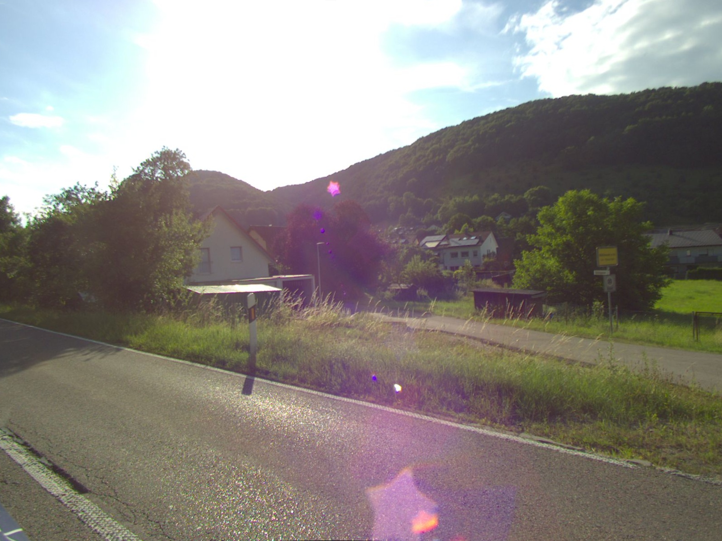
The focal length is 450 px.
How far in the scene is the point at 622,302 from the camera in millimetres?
31373

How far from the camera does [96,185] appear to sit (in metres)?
22.2

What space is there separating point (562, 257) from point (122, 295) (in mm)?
27034

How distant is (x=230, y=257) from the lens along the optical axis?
123ft

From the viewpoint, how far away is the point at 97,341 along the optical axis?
9931mm

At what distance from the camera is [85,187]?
72.3ft

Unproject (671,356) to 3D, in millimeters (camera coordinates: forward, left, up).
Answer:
(11028, -7250, -1972)

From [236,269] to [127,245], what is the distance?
2349 centimetres

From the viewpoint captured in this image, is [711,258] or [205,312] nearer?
[205,312]

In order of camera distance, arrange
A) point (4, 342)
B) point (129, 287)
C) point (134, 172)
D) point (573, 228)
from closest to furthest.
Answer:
point (4, 342), point (129, 287), point (134, 172), point (573, 228)

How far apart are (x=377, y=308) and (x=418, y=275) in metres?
17.7

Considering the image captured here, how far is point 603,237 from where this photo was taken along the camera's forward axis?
31.6 meters

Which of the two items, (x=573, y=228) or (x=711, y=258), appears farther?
(x=711, y=258)

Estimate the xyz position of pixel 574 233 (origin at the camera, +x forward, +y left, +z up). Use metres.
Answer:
(32.80, -15.01, 2.54)

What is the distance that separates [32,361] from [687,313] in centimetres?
3731

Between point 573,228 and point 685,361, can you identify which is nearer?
point 685,361

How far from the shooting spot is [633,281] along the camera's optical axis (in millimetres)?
29754

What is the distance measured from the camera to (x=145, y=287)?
1586 cm

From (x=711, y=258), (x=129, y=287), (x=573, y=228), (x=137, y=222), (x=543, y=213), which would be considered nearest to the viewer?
(x=137, y=222)

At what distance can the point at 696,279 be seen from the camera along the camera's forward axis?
63.7m

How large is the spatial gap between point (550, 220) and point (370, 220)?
17.5 meters

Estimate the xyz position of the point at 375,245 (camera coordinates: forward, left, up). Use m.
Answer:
(43.92, -1.31, 2.32)

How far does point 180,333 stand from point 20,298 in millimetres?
21543
